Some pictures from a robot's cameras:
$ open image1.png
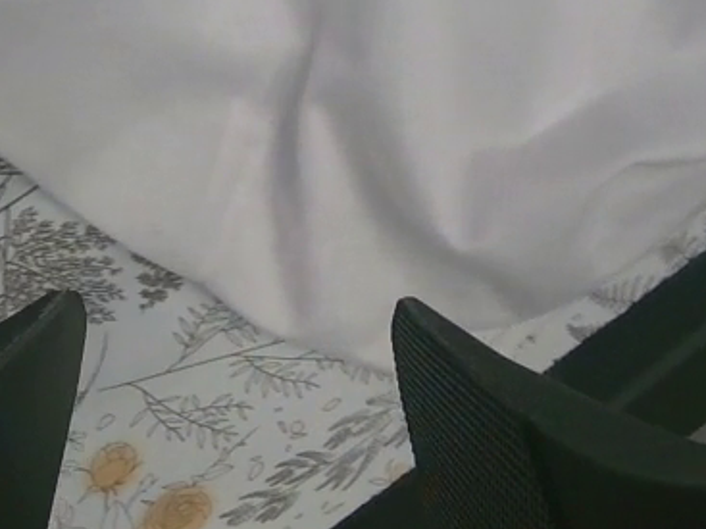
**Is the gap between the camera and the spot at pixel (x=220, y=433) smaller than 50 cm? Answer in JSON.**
{"estimate": true}

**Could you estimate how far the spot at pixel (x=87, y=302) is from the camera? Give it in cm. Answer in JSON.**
{"estimate_cm": 23.0}

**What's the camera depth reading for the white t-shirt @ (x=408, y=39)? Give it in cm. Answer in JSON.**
{"estimate_cm": 25.1}

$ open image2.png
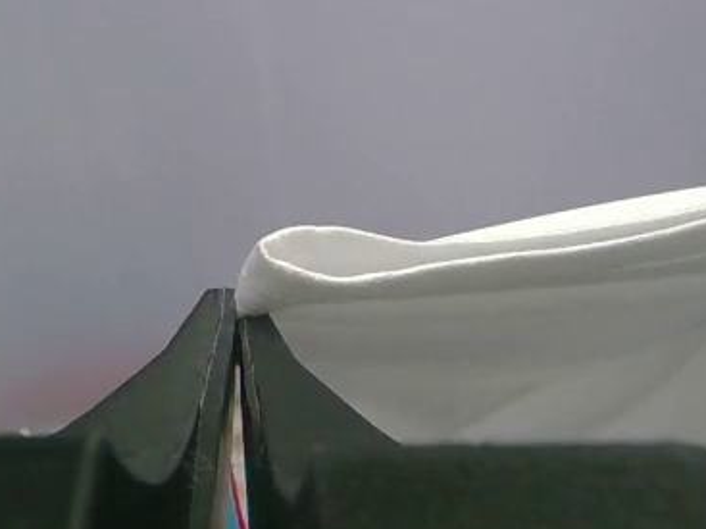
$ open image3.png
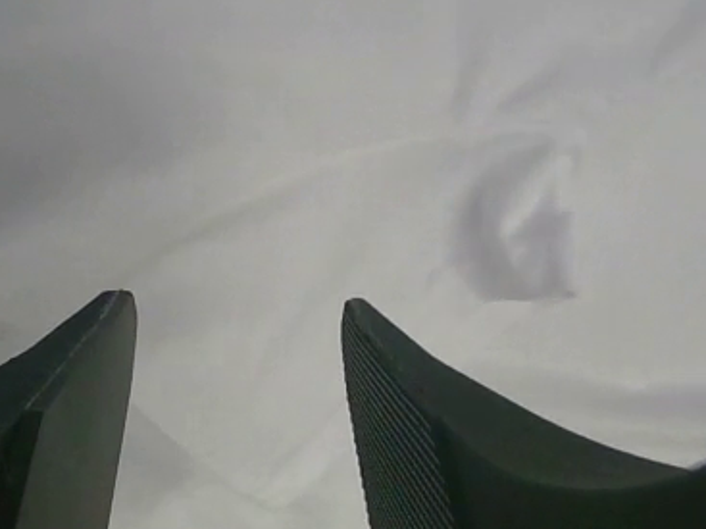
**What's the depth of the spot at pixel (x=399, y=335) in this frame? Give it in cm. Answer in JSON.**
{"estimate_cm": 12.0}

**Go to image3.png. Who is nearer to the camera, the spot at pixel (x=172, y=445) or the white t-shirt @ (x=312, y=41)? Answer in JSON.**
{"estimate": "white t-shirt @ (x=312, y=41)"}

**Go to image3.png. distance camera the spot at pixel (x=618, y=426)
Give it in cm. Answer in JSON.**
{"estimate_cm": 33.8}

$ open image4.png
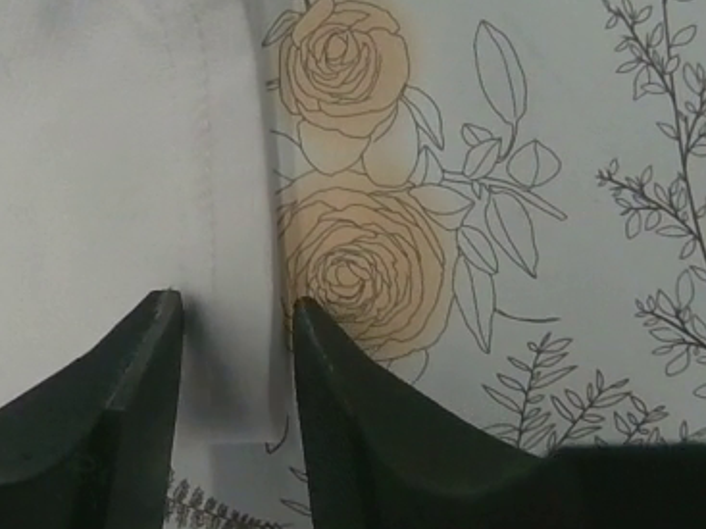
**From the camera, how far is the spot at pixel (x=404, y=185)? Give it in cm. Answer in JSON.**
{"estimate_cm": 15.2}

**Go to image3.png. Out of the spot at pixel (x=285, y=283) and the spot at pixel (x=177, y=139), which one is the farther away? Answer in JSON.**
{"estimate": "spot at pixel (x=285, y=283)"}

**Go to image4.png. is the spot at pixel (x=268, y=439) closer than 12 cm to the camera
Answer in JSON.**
{"estimate": false}

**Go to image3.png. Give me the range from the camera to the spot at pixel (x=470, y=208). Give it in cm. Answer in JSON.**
{"estimate_cm": 25.3}

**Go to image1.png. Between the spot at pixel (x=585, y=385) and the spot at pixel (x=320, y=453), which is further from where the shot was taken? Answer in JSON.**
{"estimate": "spot at pixel (x=585, y=385)"}

